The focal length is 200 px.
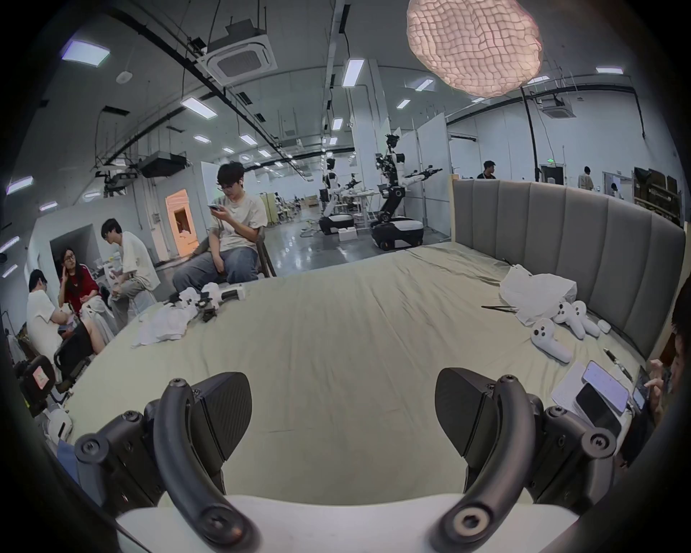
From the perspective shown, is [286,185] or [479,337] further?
[286,185]

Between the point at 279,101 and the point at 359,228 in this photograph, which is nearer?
the point at 359,228

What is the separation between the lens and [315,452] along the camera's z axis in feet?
0.81

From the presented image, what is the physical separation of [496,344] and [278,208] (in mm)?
7449

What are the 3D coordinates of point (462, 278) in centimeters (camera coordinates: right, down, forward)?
(42.9, 0.4, 67.6)

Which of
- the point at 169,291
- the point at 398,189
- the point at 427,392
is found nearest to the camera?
the point at 427,392

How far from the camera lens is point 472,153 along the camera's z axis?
5.98 m

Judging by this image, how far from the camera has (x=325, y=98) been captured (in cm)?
493.6

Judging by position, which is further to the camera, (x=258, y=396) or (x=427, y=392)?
(x=258, y=396)

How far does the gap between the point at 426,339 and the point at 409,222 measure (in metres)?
2.40

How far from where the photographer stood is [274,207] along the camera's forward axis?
6.68 m

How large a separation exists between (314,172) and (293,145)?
144.1cm

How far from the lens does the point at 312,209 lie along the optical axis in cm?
675.3

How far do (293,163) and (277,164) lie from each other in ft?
2.12

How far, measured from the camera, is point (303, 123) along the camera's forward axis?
607.4cm

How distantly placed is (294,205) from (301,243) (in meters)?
3.44

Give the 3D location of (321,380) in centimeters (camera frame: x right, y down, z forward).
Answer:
(-5.0, 21.4, 39.0)

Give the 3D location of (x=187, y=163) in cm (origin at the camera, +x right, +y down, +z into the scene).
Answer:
(-543.7, -388.6, 492.4)

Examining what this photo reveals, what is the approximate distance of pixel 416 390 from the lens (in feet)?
1.08

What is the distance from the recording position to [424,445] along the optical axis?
22.9 centimetres

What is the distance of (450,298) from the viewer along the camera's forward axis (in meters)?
0.58

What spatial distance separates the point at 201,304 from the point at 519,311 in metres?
1.06

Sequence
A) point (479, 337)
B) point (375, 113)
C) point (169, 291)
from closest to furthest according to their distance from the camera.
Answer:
1. point (479, 337)
2. point (169, 291)
3. point (375, 113)
